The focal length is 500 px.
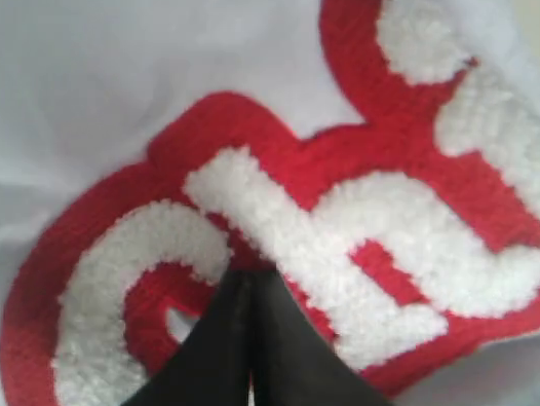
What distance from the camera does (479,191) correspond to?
0.125m

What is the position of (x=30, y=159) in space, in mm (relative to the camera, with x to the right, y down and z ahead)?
(-56, -10, 117)

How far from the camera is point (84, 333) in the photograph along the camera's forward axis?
124 mm

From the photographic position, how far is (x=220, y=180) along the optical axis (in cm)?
12.1

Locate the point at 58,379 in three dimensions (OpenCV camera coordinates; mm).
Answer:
(-51, 42, 124)

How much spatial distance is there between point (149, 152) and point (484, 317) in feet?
0.304

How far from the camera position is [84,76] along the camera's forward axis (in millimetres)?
117

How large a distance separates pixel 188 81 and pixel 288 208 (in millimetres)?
39

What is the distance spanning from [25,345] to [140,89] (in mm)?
67

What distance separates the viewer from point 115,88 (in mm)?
118

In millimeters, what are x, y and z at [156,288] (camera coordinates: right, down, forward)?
(-28, 21, 126)

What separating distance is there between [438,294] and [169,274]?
6.7 centimetres

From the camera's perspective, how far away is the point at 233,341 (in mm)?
87

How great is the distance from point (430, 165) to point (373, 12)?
0.039 m

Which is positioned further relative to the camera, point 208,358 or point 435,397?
point 435,397

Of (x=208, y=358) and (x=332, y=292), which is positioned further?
(x=332, y=292)

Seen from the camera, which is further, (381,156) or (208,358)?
(381,156)

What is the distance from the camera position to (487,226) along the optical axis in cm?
12.6

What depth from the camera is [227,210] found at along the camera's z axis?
0.122 metres

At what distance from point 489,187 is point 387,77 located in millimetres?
36

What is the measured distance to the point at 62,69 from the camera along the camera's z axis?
115 mm
